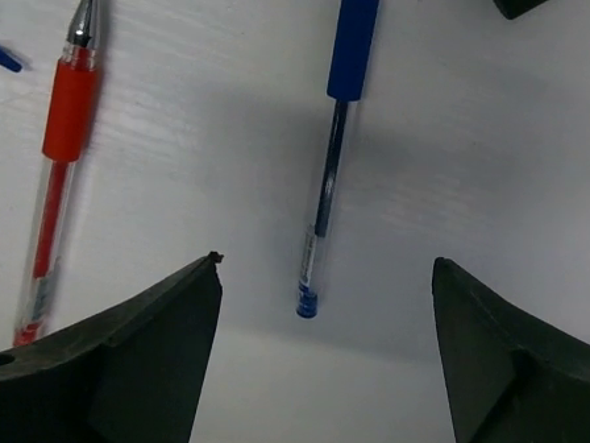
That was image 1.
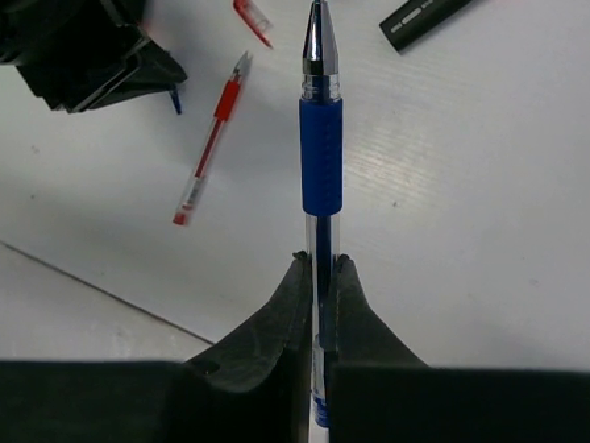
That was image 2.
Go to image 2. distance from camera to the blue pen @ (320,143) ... 12.3cm
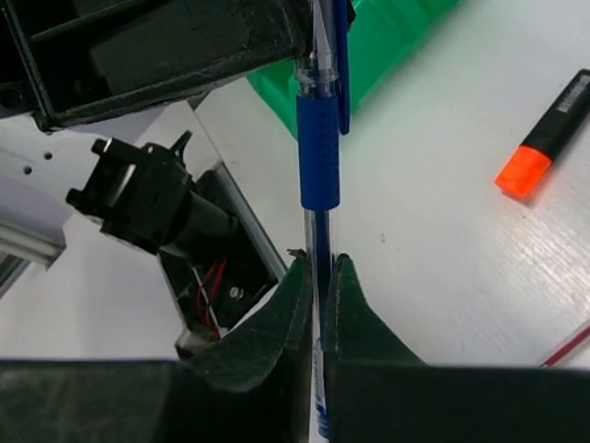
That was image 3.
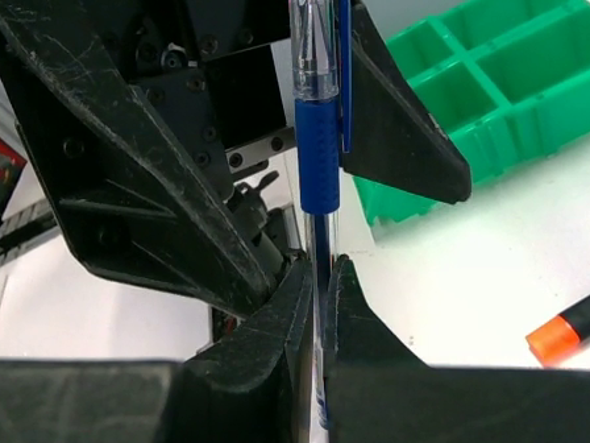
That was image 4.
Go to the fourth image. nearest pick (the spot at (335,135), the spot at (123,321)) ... the spot at (335,135)
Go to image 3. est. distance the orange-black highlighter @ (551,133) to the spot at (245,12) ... 29.0cm
